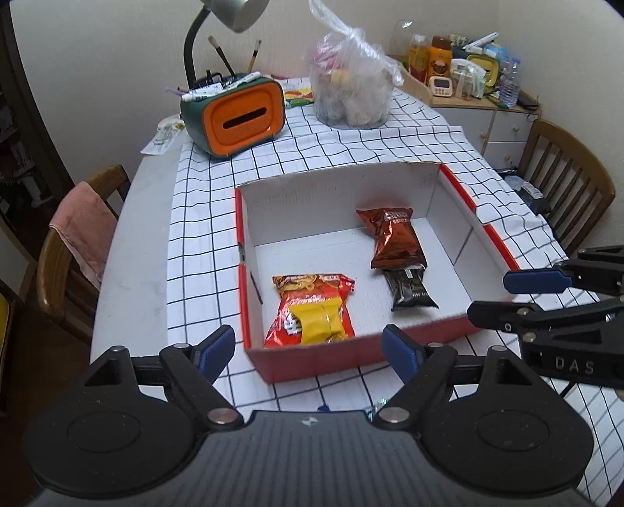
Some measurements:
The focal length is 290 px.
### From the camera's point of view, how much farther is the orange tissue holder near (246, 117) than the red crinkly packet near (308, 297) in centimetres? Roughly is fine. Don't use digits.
twenty-one centimetres

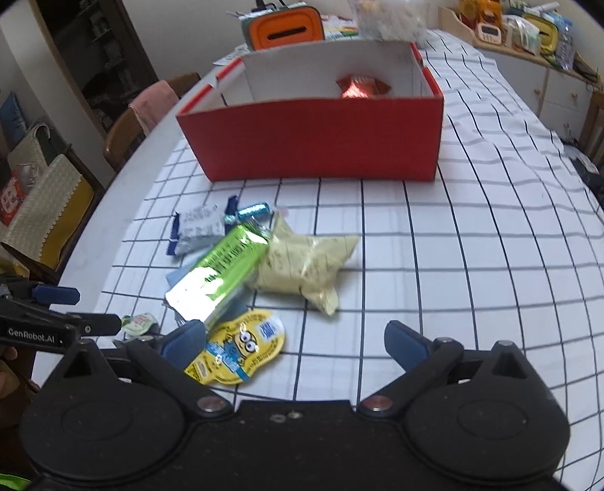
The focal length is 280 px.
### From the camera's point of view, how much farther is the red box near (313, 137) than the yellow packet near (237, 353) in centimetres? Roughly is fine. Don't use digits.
five centimetres

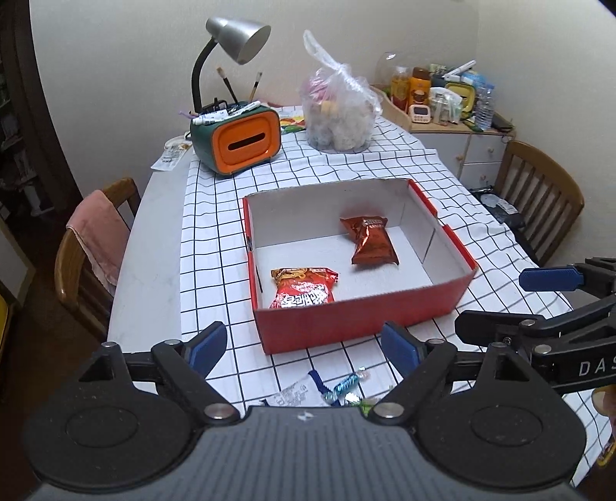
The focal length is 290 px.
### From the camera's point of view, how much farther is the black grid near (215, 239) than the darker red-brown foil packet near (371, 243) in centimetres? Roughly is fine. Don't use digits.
eight centimetres

